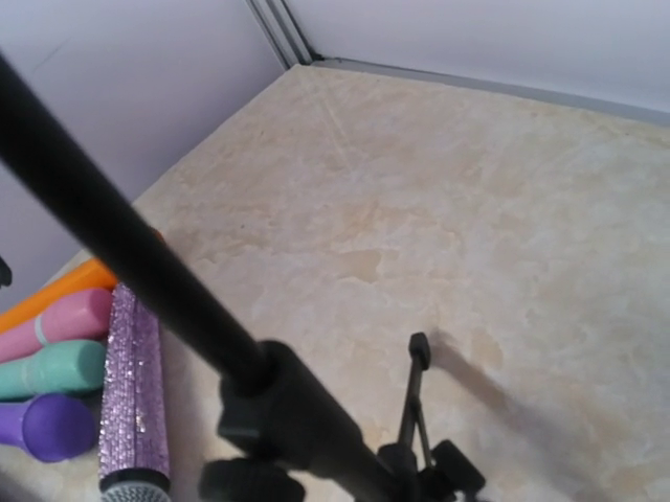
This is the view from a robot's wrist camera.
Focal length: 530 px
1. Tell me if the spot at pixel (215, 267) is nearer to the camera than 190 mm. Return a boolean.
False
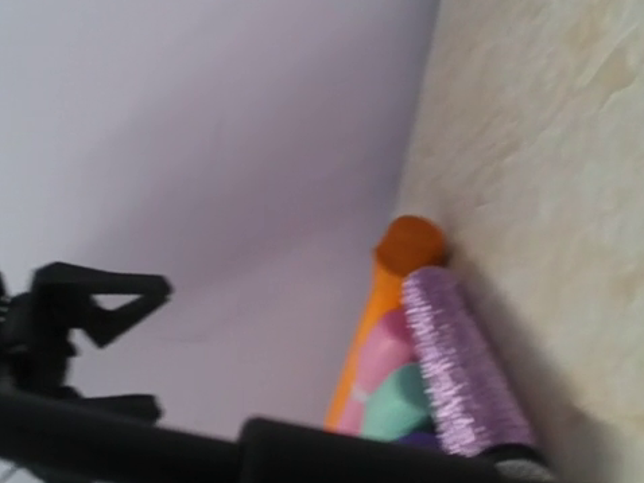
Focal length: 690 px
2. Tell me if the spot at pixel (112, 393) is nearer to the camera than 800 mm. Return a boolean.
True
